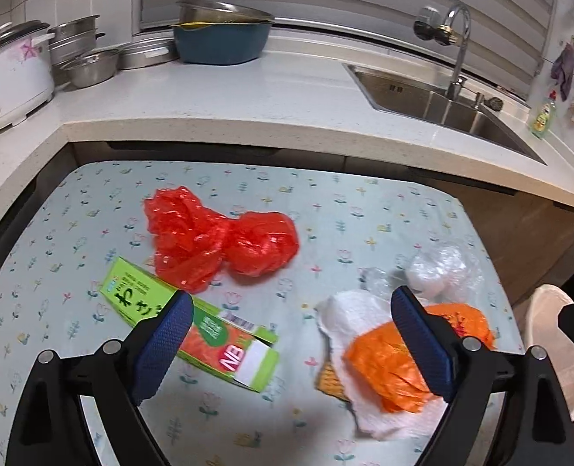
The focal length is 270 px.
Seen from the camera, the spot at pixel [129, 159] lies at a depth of 39 cm.
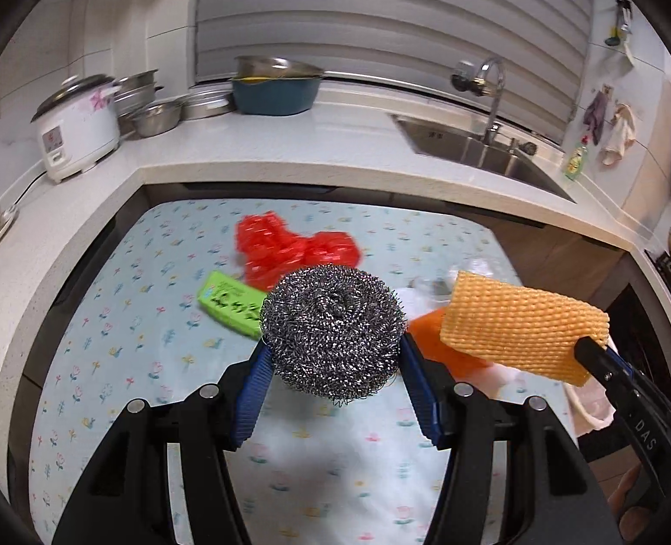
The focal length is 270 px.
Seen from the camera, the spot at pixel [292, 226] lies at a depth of 40 cm.
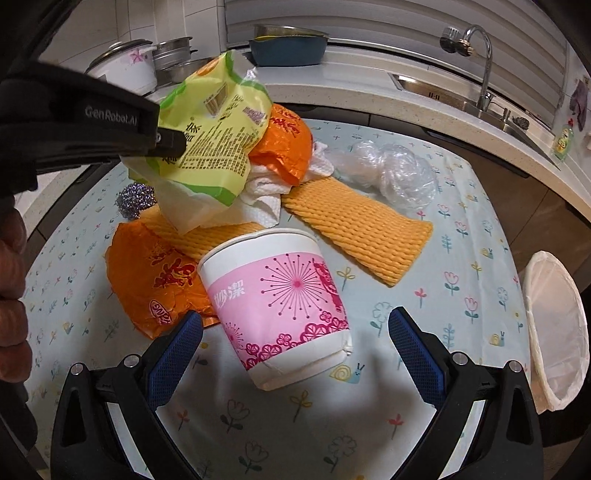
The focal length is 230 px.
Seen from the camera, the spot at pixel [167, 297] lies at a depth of 12 cm.
